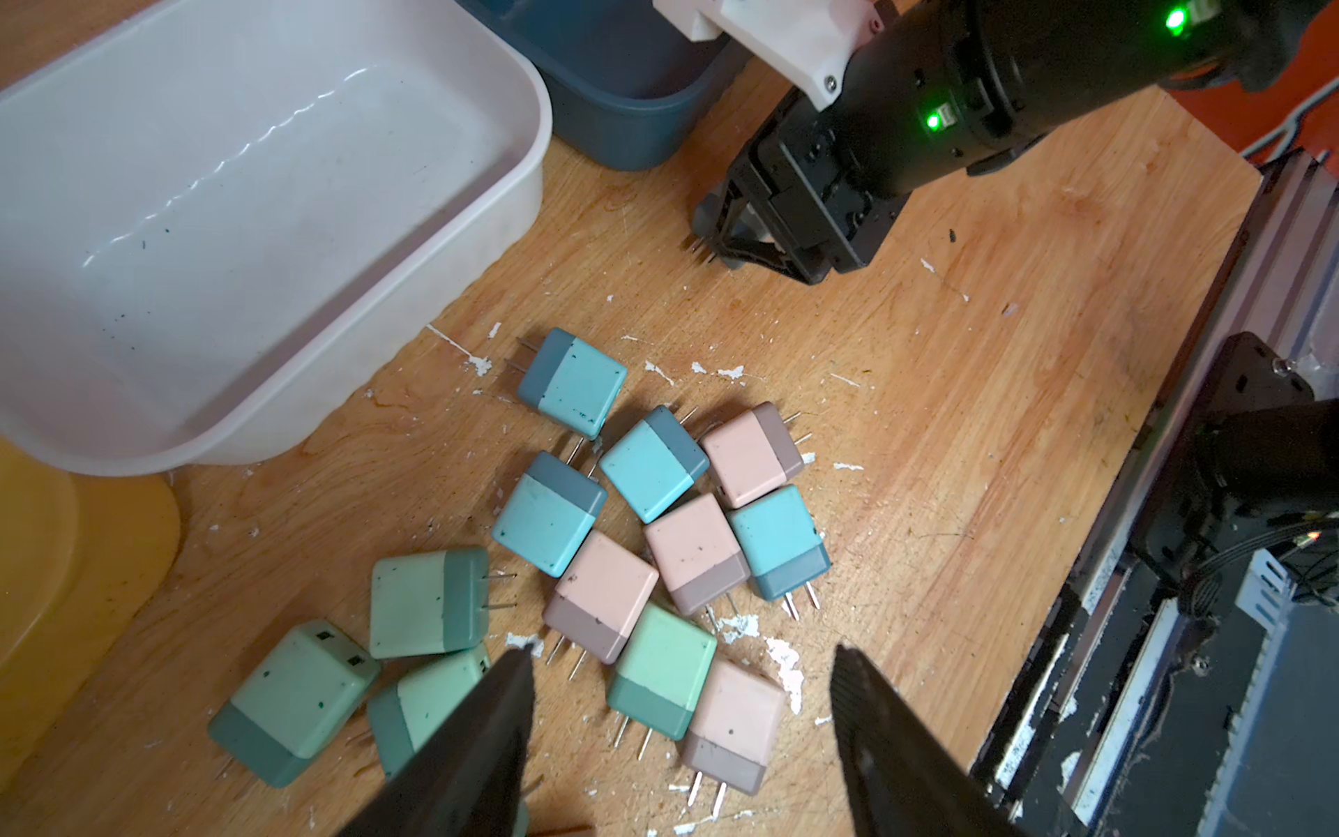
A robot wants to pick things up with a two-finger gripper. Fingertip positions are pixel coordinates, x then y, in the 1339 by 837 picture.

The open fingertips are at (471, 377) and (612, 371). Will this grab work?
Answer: No

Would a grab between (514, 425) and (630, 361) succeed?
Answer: Yes

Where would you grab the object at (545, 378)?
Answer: [[514, 418], [628, 362]]

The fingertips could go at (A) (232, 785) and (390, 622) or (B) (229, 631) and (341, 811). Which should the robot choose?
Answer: B

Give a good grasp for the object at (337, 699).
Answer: [[253, 647], [364, 742]]

